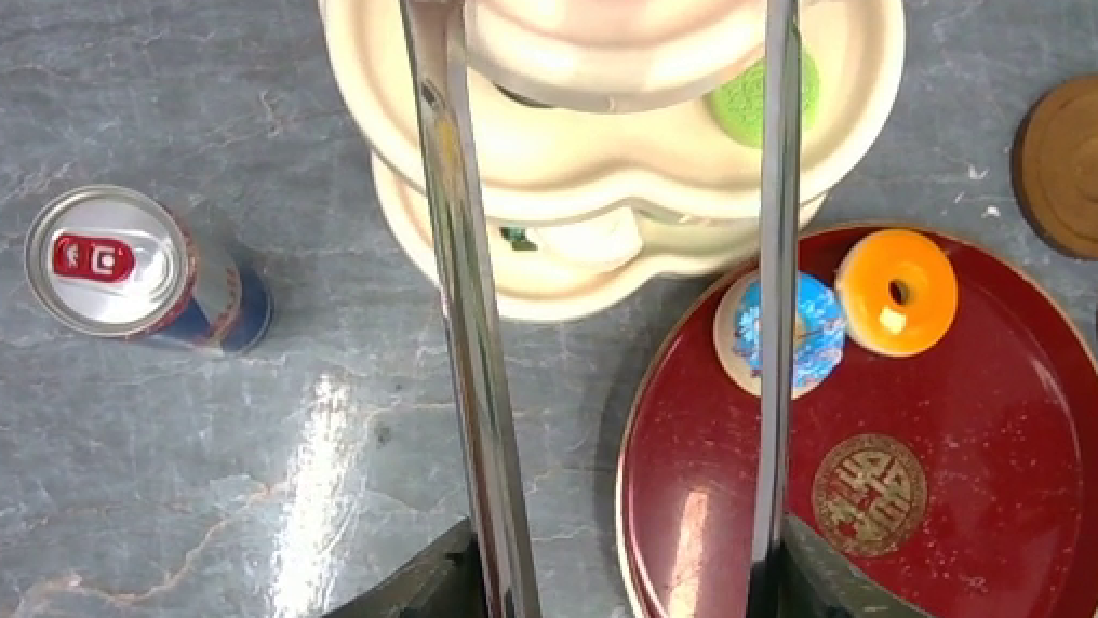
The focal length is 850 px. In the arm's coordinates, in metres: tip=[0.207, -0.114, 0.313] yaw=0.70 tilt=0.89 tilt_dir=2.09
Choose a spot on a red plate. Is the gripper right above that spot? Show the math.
Red plate: pixel (958, 467)
Spot straight below the gripper: (506, 474)
Error right in the picture ≈ 0.261 m
Error up in the picture ≈ 0.001 m
Picture right, in the arm's axes = (cos(yaw), sin(yaw)) = (cos(0.70), sin(0.70)) = (0.765, 0.644)
Picture up, in the arm's axes = (-sin(yaw), cos(yaw)) = (-0.644, 0.765)
Move = error right × picture right + error up × picture up = 0.261 × (0.765, 0.644) + 0.001 × (-0.644, 0.765) = (0.199, 0.169) m
New position = tip + move = (0.207, -0.114) + (0.199, 0.169) = (0.406, 0.055) m
Length of the move = √(0.199² + 0.169²) = 0.261 m
Lined up (within 0.02 m)? 0.261 ≥ 0.02, so no
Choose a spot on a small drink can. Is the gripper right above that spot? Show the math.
Small drink can: pixel (117, 269)
Spot straight below the gripper: (506, 474)
Error right in the picture ≈ -0.140 m
Error up in the picture ≈ 0.077 m
Picture right, in the arm's axes = (cos(yaw), sin(yaw)) = (cos(0.70), sin(0.70)) = (0.765, 0.644)
Picture up, in the arm's axes = (-sin(yaw), cos(yaw)) = (-0.644, 0.765)
Move = error right × picture right + error up × picture up = -0.140 × (0.765, 0.644) + 0.077 × (-0.644, 0.765) = (-0.157, -0.031) m
New position = tip + move = (0.207, -0.114) + (-0.157, -0.031) = (0.050, -0.145) m
Length of the move = √((-0.157)² + (-0.031)²) = 0.160 m
Lined up (within 0.02 m)? 0.160 ≥ 0.02, so no
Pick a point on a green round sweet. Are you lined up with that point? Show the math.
Green round sweet: pixel (738, 104)
Spot straight below the gripper: (506, 474)
Error right in the picture ≈ 0.078 m
Error up in the picture ≈ 0.146 m
Picture right, in the arm's axes = (cos(yaw), sin(yaw)) = (cos(0.70), sin(0.70)) = (0.765, 0.644)
Picture up, in the arm's axes = (-sin(yaw), cos(yaw)) = (-0.644, 0.765)
Move = error right × picture right + error up × picture up = 0.078 × (0.765, 0.644) + 0.146 × (-0.644, 0.765) = (-0.034, 0.162) m
New position = tip + move = (0.207, -0.114) + (-0.034, 0.162) = (0.173, 0.048) m
Length of the move = √((-0.034)² + 0.162²) = 0.166 m
Lined up (within 0.02 m)? 0.166 ≥ 0.02, so no
